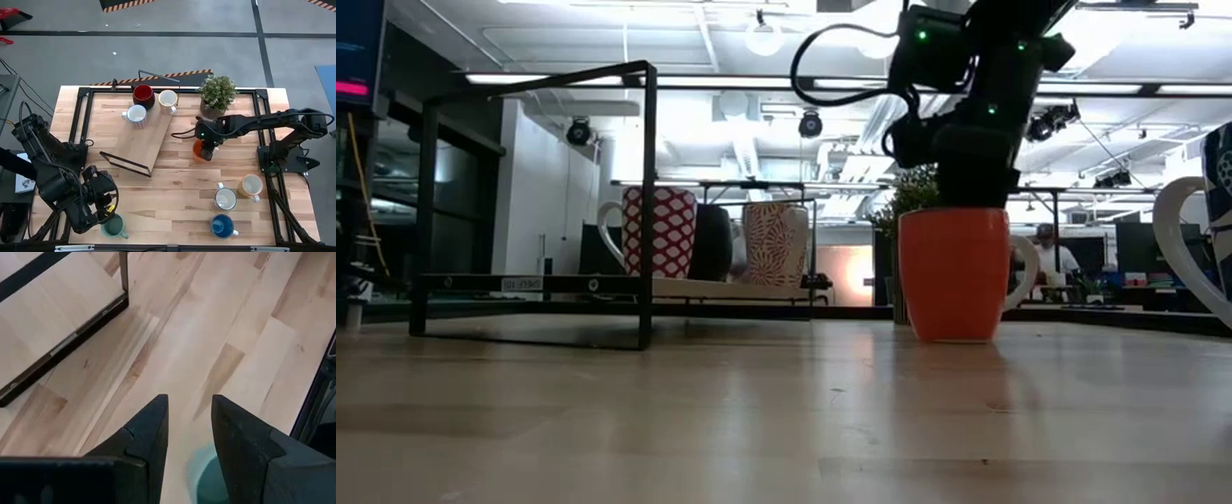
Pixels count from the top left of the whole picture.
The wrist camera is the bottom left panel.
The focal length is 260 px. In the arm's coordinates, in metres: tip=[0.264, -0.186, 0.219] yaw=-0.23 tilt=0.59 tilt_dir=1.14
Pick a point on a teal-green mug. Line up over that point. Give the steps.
Teal-green mug: pixel (202, 472)
Going straight down, the gripper lands at: (155, 416)
Gap right in the picture ≈ 0.037 m
Gap up in the picture ≈ -0.052 m
Picture right, in the arm's axes = (cos(yaw), sin(yaw)) = (cos(-0.23), sin(-0.23)) = (0.974, -0.228)
Picture up, in the arm's axes = (-sin(yaw), cos(yaw)) = (0.228, 0.974)
Move = gap right × picture right + gap up × picture up = 0.037 × (0.974, -0.228) + (-0.052) × (0.228, 0.974) = (0.024, -0.059) m
Target = tip + move = (0.264, -0.186) + (0.024, -0.059) = (0.288, -0.245) m
Length of the move = √(0.024² + (-0.059)²) = 0.064 m
Lined up to begin with (within 0.02 m)? 0.064 ≥ 0.02, so no
